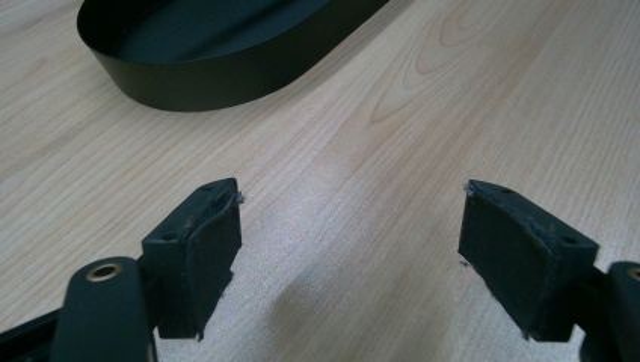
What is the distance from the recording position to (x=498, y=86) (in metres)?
0.168

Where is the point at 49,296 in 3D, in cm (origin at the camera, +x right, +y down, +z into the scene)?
(-10.4, 4.5, 12.5)

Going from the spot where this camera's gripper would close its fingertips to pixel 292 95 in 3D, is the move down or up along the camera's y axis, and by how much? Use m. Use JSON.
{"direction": "up", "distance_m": 0.053}

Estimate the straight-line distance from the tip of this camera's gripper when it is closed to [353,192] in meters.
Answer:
0.028

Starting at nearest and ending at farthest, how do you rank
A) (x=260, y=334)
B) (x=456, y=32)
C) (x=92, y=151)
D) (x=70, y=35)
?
(x=260, y=334) → (x=92, y=151) → (x=456, y=32) → (x=70, y=35)

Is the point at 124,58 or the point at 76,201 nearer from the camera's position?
the point at 76,201

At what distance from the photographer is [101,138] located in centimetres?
17.3

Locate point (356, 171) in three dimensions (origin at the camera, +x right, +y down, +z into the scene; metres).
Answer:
(0.017, -0.004, 0.146)

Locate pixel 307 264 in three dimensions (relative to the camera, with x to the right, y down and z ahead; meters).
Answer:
(-0.004, 0.032, 0.123)

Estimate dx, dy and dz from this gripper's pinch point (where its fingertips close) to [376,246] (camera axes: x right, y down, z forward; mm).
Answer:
(11, 19, 12)

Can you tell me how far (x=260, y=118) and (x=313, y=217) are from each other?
0.218 feet

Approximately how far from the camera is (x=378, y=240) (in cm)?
12.6

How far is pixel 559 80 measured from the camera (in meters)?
0.167

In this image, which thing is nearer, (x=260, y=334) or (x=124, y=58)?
(x=260, y=334)

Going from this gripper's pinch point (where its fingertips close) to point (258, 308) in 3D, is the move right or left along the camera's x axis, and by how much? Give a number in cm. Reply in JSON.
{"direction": "left", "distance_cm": 3.2}

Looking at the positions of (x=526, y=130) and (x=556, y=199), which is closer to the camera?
(x=556, y=199)

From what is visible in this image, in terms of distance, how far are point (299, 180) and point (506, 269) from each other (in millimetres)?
89

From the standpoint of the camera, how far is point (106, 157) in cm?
16.4

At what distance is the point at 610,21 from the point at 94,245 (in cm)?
29.6

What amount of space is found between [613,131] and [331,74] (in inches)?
5.40

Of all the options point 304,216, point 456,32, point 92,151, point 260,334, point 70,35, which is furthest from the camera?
point 70,35

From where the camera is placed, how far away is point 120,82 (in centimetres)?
18.1

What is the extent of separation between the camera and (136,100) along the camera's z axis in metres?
0.186

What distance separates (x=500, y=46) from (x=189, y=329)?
20.9cm

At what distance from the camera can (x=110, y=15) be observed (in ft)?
0.716

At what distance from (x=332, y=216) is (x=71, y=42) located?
0.780 ft

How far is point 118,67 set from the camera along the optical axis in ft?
0.544
